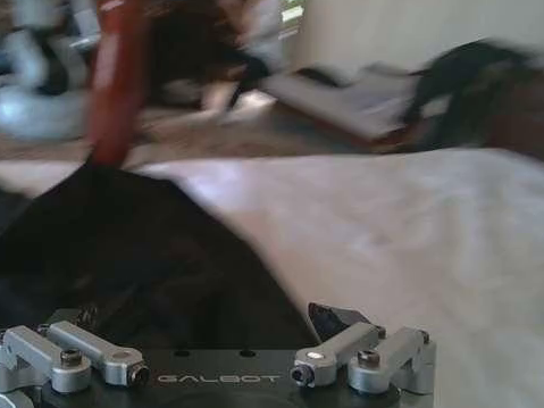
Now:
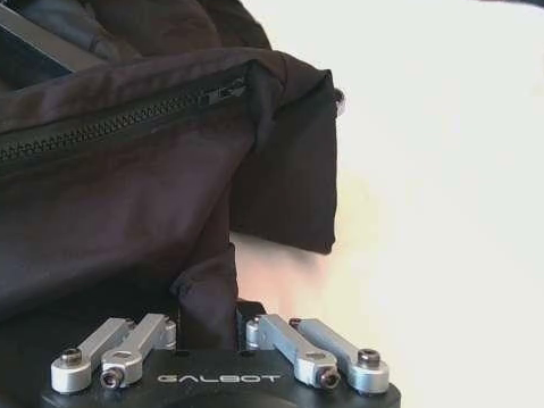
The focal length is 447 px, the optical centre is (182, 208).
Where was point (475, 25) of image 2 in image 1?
[415, 182]
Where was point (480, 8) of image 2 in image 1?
[412, 164]
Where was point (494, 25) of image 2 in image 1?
[429, 177]
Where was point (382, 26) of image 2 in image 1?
[345, 208]
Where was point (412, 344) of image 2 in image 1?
out of view
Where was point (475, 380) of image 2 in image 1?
out of view
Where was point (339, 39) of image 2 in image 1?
[316, 233]
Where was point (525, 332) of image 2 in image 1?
out of view
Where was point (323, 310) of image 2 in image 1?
out of view
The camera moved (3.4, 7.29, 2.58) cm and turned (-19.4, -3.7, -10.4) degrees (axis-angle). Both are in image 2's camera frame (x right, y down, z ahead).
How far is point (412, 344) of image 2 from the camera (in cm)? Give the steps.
Match in image 1: out of view, so can't triangulate
Depth ≈ 26.7 cm
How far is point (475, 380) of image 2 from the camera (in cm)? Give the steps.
Match in image 1: out of view, so can't triangulate
Depth ≈ 26.2 cm
